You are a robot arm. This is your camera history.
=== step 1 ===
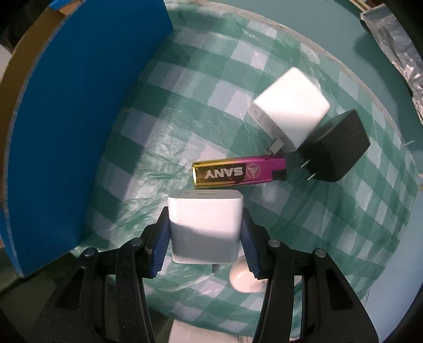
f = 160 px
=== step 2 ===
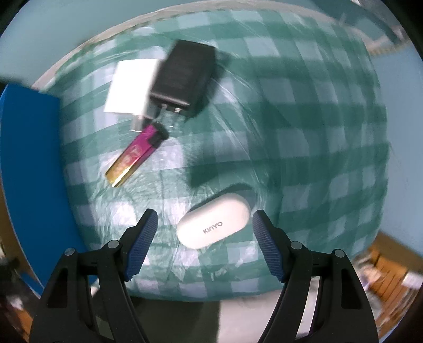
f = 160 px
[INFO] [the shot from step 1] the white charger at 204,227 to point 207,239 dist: 0.01 metres
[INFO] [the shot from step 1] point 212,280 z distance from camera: 0.14 metres
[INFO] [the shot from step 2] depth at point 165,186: 0.17 metres
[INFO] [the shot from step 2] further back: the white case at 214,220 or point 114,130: point 114,130
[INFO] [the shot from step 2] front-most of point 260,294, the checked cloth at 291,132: the checked cloth at 291,132
